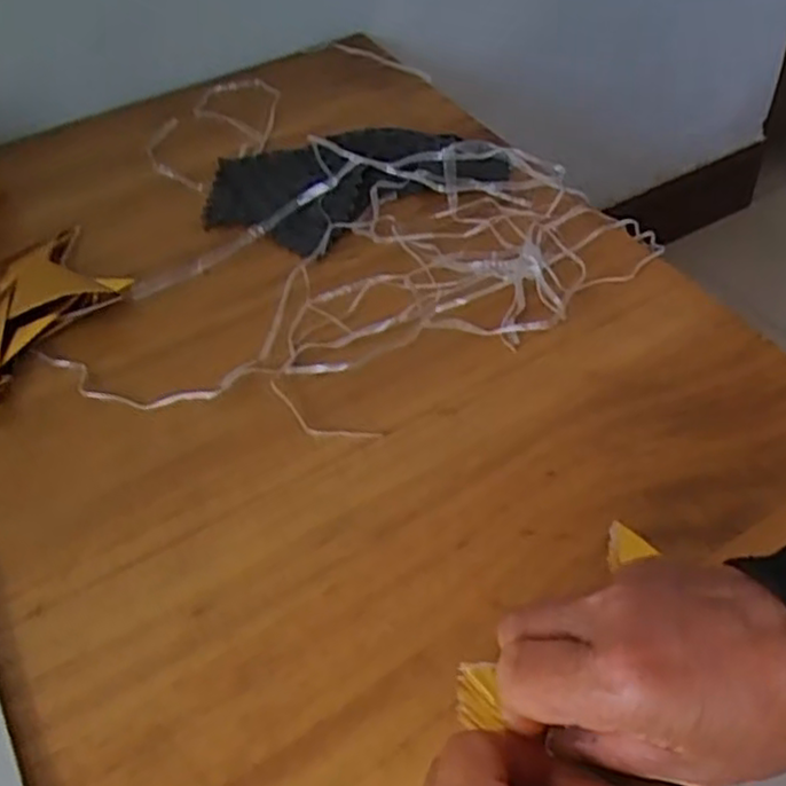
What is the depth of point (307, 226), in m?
0.548
